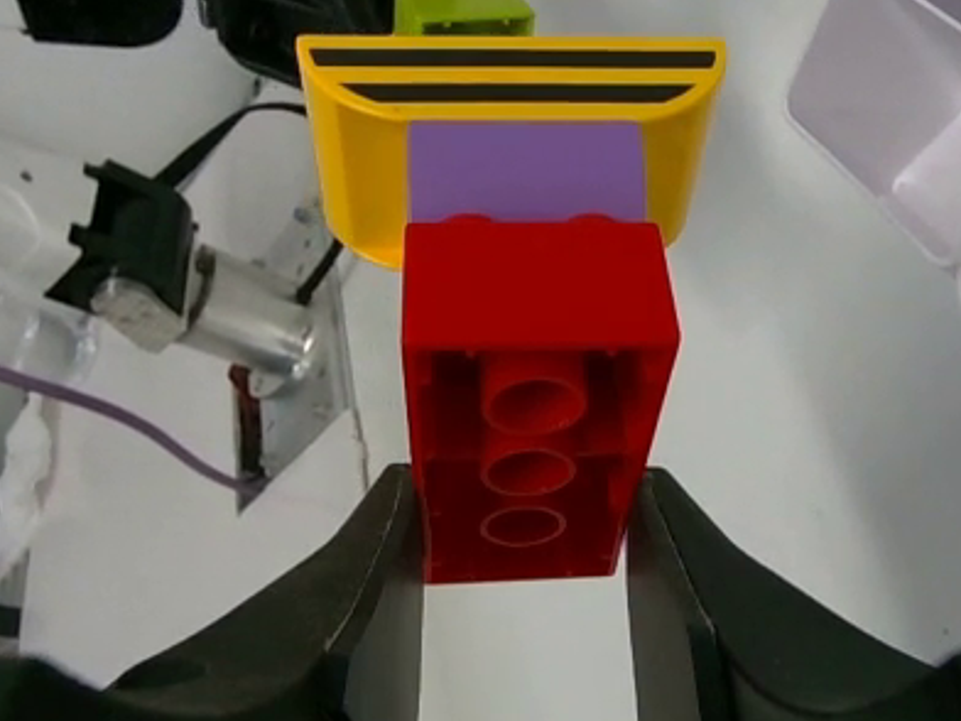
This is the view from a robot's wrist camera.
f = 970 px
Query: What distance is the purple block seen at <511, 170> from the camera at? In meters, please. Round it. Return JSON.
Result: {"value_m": 0.12}
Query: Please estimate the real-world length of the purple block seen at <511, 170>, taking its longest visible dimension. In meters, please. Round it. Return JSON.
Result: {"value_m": 0.03}
